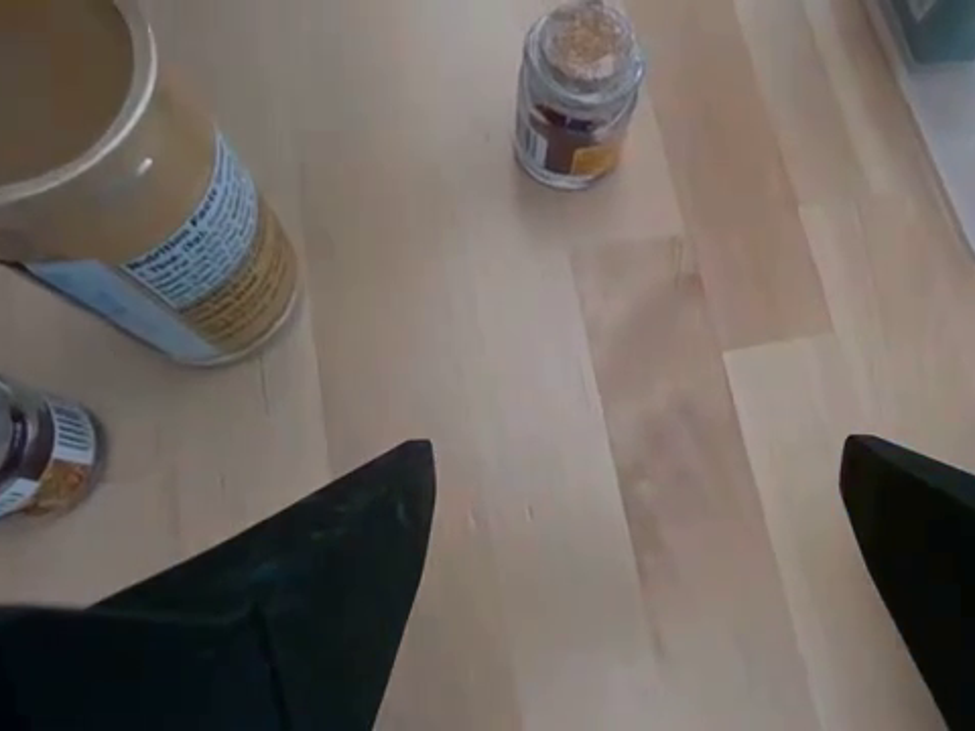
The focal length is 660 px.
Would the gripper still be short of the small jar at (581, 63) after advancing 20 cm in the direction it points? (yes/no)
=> no
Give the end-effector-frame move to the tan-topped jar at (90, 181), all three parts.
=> 10.2 cm to the left, then 4.5 cm up, then 3.2 cm forward
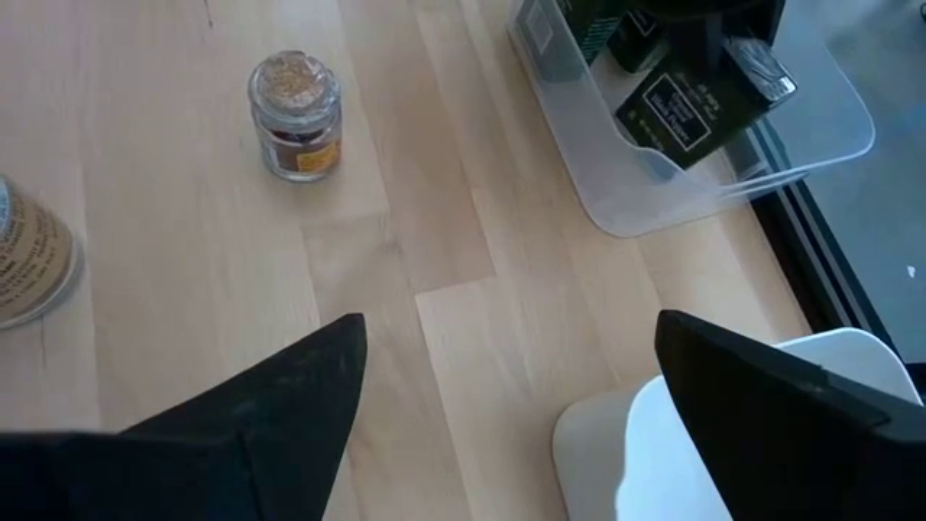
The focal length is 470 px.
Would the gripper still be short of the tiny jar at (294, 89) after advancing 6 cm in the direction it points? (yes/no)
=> yes
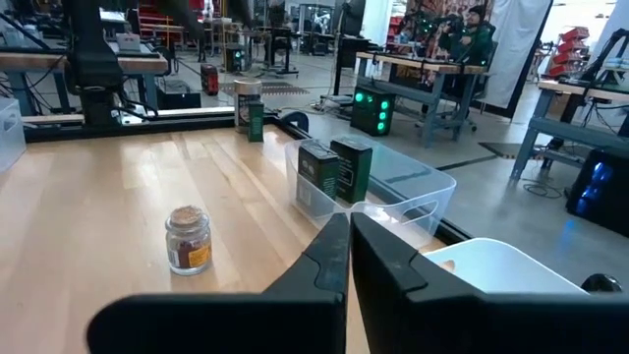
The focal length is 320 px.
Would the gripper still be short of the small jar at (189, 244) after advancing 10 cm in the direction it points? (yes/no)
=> yes
